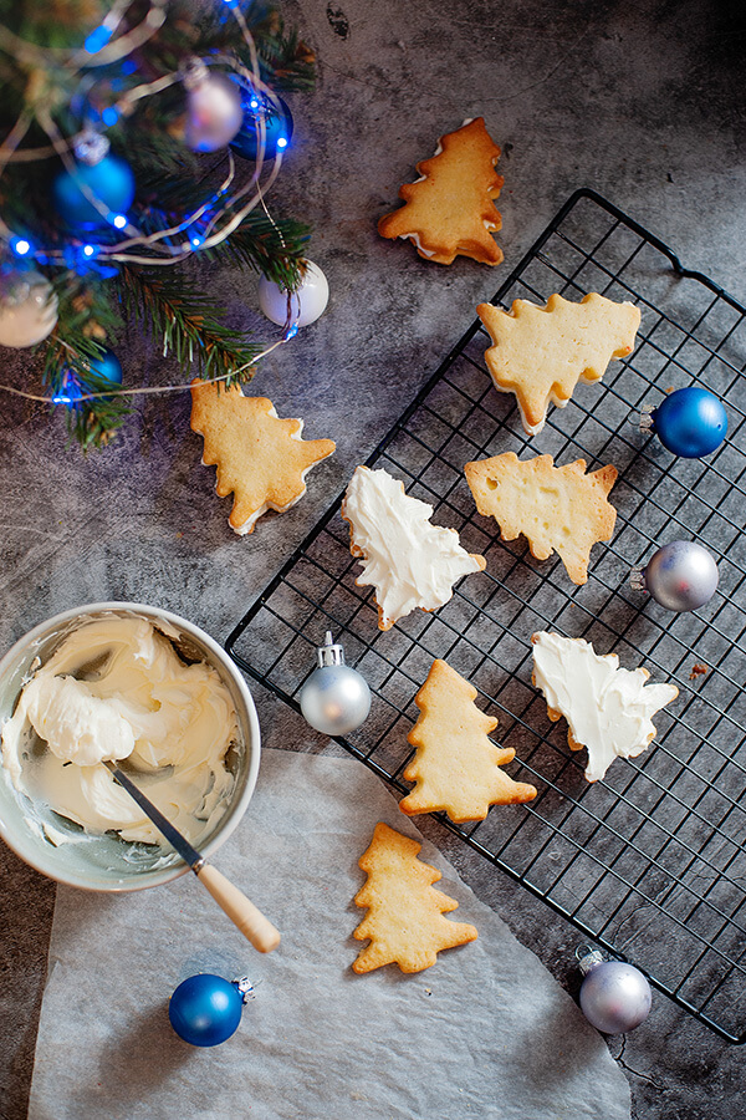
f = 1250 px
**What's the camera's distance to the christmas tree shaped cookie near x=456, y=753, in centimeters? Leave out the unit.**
61.4

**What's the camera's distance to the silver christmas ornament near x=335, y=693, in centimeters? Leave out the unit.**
59.4

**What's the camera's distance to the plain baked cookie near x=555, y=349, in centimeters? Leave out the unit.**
61.9

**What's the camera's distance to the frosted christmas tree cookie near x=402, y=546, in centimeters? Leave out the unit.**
60.5

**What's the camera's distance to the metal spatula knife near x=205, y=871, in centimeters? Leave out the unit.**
56.8

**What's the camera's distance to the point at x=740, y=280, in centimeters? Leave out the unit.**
66.2

